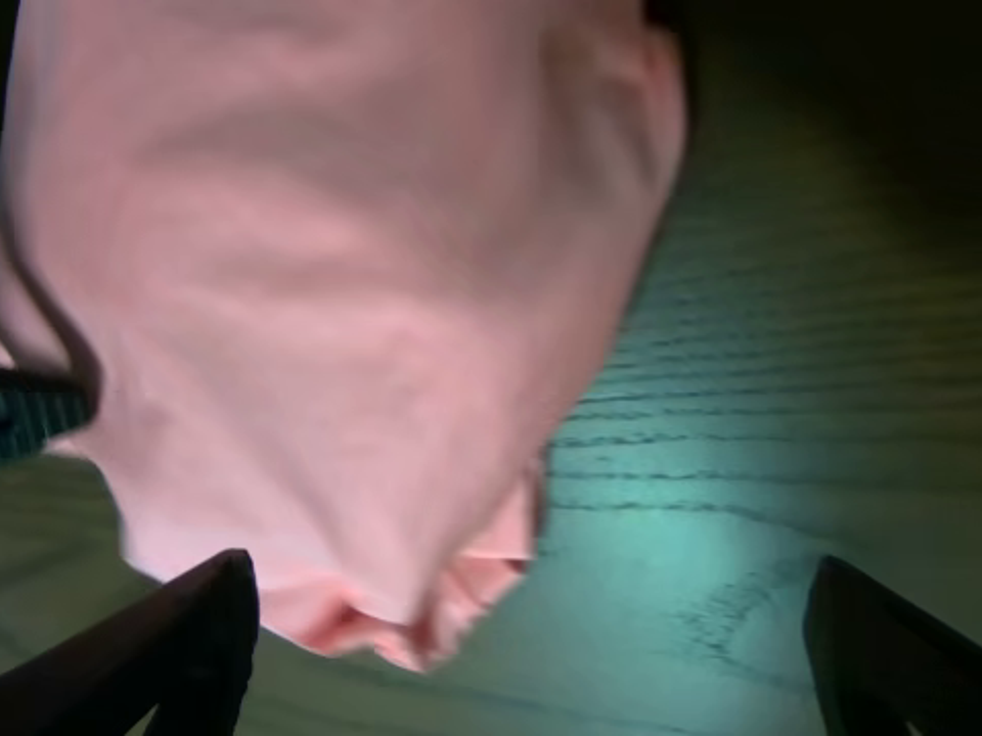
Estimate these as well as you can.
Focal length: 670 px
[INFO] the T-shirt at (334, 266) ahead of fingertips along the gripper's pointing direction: 3.0in
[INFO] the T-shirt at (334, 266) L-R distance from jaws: Left: 1.8in
